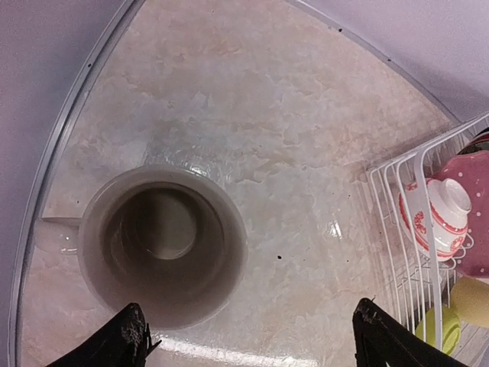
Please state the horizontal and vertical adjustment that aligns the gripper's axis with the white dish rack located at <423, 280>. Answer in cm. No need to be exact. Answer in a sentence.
Aligning the claw with the white dish rack located at <423, 280> in the gripper frame takes 30 cm to the right and 22 cm down.
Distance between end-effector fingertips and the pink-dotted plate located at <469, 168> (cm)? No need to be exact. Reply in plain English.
Distance from the fingertips to the pink-dotted plate located at <469, 168>: 36 cm.
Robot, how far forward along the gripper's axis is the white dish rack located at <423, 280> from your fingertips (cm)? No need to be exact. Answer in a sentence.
The gripper's remaining advance to be level with the white dish rack located at <423, 280> is 19 cm.
